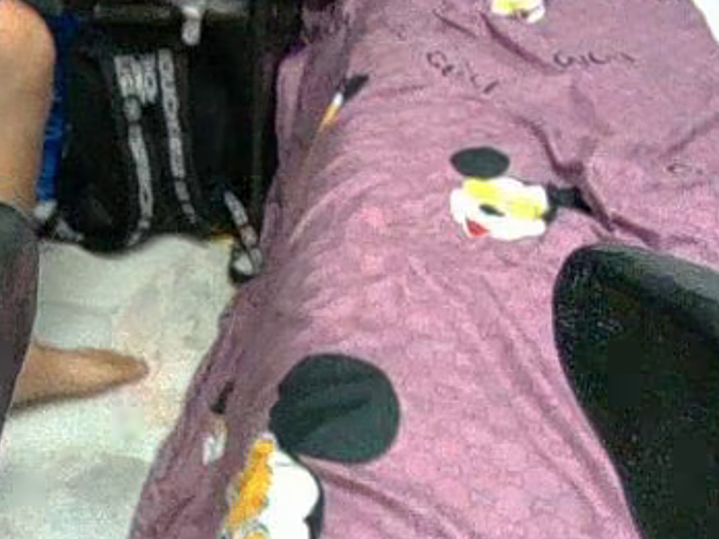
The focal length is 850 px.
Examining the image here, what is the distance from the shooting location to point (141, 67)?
3.807ft

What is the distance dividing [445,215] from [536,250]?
83 millimetres

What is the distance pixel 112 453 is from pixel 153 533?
14.8 centimetres

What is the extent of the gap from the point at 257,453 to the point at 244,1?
28.89 inches

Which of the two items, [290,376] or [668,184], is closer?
[290,376]

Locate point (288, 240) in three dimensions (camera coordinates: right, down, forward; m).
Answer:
(-0.069, -0.028, 0.800)

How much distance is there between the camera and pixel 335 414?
566 mm

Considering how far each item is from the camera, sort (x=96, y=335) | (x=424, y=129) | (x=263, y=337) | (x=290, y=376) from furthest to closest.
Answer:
1. (x=96, y=335)
2. (x=424, y=129)
3. (x=263, y=337)
4. (x=290, y=376)

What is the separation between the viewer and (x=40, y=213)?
4.349 ft

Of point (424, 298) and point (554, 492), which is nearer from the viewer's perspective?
point (554, 492)

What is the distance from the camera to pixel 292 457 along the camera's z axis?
549 millimetres

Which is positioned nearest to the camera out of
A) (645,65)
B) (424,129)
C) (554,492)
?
(554,492)

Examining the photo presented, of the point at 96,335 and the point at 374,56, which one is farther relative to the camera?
the point at 96,335

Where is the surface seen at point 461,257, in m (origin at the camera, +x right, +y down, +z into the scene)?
(0.082, -0.011, 0.710)

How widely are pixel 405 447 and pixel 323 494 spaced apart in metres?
0.062

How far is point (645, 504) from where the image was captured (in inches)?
3.57

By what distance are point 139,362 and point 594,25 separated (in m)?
0.734

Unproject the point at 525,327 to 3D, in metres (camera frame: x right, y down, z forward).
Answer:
(0.121, 0.042, 0.647)

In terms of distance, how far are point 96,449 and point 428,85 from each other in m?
0.598

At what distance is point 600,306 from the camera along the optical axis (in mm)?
97

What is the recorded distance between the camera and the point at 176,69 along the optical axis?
117.1 cm

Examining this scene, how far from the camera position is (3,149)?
0.870m

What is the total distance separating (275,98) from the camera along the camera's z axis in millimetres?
1267
